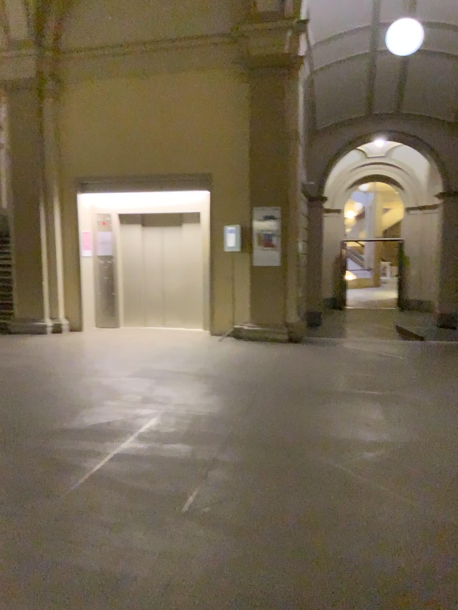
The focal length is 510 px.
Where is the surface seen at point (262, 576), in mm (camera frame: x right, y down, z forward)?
(146, 1186, 2166)

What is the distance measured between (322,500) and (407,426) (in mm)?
1483

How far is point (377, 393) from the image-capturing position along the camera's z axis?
488 centimetres

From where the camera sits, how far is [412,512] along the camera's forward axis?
2688 mm

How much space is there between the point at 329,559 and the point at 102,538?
107 centimetres

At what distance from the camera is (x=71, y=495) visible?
9.39 feet

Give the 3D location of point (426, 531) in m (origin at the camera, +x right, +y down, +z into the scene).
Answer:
(0.98, 1.15, 2.50)

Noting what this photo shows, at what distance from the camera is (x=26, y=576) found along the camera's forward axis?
2174 mm

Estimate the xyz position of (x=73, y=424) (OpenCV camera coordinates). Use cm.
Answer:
(-122, 100, 403)

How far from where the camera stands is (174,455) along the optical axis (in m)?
3.43

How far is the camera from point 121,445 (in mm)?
3596

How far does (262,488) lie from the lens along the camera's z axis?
9.69 ft

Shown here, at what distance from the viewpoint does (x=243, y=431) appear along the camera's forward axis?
12.8ft

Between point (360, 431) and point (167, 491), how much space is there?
167 centimetres

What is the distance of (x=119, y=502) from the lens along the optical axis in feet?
9.12
